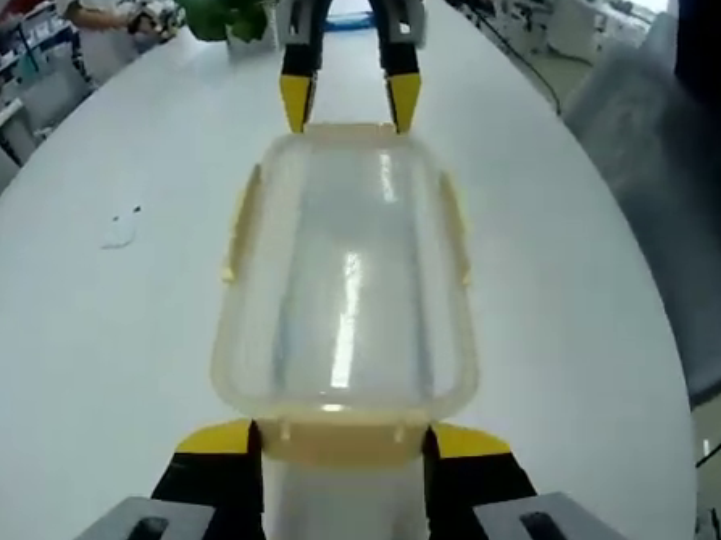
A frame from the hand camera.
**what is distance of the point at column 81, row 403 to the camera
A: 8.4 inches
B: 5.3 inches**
A

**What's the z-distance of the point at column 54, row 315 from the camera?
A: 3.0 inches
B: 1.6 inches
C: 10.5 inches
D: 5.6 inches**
C

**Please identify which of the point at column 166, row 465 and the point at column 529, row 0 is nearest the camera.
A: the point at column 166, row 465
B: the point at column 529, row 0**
A

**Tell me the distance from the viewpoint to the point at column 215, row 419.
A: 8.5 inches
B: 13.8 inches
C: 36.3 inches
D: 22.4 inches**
A

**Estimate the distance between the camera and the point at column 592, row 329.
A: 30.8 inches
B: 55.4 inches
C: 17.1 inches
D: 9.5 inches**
D

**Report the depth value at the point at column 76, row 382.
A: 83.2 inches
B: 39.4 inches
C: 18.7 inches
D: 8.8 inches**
D

